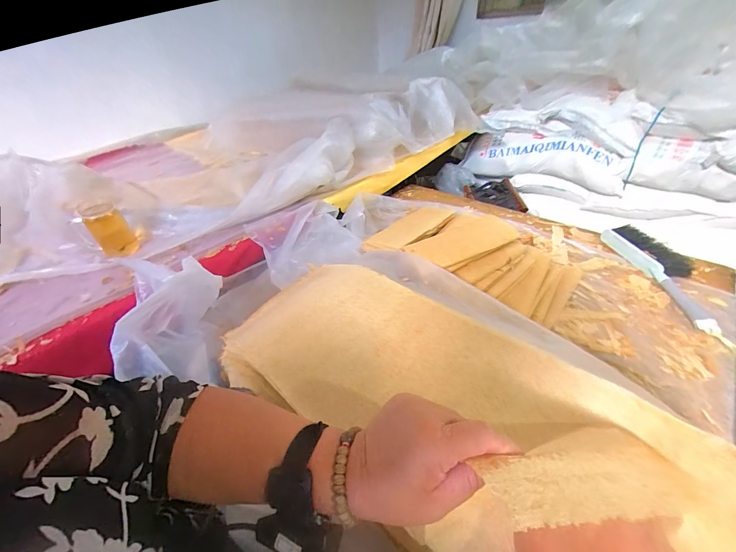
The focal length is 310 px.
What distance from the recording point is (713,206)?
3.948ft

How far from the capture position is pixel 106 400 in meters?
0.25

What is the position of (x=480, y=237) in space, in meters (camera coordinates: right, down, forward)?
(0.264, -0.090, 0.738)

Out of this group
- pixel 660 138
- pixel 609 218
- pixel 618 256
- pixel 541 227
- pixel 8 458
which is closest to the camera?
pixel 8 458

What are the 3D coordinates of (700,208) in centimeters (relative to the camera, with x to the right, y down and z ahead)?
(130.5, -26.5, 123.1)

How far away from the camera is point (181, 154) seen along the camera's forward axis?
4.598 ft

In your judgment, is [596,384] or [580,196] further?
[580,196]

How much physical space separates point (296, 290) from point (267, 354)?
8.01 inches

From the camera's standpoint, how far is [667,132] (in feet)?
3.85

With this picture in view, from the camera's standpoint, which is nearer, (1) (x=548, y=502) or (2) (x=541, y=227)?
(1) (x=548, y=502)

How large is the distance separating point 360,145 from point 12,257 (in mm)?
1009

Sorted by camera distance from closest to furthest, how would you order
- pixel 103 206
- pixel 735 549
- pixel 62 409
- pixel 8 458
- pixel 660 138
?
pixel 8 458 → pixel 62 409 → pixel 735 549 → pixel 103 206 → pixel 660 138

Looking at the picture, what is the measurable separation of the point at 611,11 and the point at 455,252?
139.9 centimetres

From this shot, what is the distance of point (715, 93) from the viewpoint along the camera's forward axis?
1.18m

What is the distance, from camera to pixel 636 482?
24.6 centimetres

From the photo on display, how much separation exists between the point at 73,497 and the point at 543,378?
439mm

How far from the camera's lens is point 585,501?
0.21m

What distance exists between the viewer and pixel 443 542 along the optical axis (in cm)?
27.1

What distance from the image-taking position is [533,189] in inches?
61.06

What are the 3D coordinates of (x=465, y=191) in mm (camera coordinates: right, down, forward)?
(487, -423, 1565)

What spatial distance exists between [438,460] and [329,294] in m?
0.38

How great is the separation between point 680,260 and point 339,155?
1.02 metres
